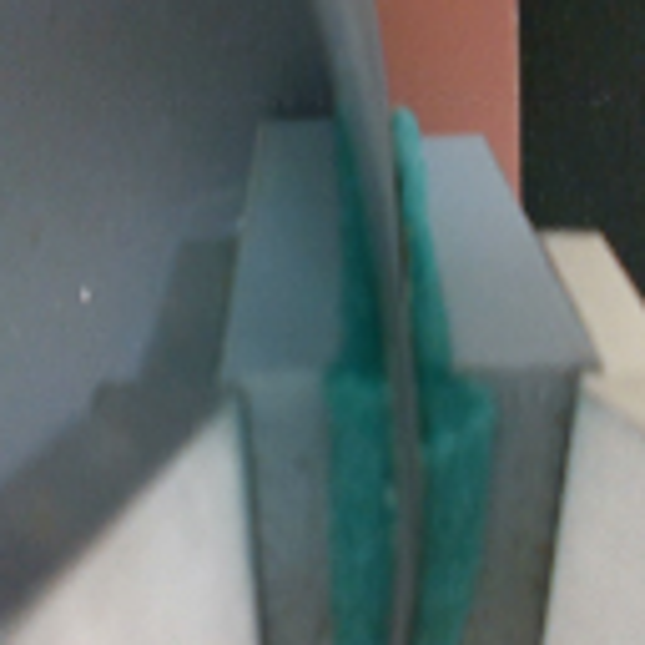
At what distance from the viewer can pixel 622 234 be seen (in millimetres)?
151

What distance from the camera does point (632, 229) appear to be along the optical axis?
0.150 m

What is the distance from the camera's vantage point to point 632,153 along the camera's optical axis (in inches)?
5.67

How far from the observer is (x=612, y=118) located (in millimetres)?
141

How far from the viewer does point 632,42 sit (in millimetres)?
136

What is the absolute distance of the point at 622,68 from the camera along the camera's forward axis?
0.137 m

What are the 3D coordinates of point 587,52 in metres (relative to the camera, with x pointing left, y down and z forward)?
(-0.058, -0.045, 0.136)

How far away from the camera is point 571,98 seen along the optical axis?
5.47 inches

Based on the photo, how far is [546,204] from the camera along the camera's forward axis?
147mm

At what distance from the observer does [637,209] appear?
149 millimetres
